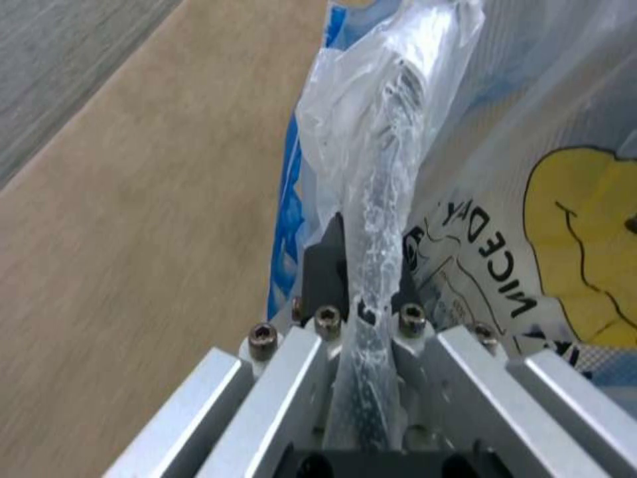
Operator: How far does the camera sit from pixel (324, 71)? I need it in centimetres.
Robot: 14.4 centimetres
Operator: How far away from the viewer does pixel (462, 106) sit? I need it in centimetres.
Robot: 19.7 centimetres
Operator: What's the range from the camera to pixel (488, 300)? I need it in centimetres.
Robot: 24.1 centimetres
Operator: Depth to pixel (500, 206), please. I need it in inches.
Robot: 8.4 inches
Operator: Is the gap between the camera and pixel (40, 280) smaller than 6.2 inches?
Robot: nope
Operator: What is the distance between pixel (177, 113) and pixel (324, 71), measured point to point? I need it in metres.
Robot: 0.423 metres
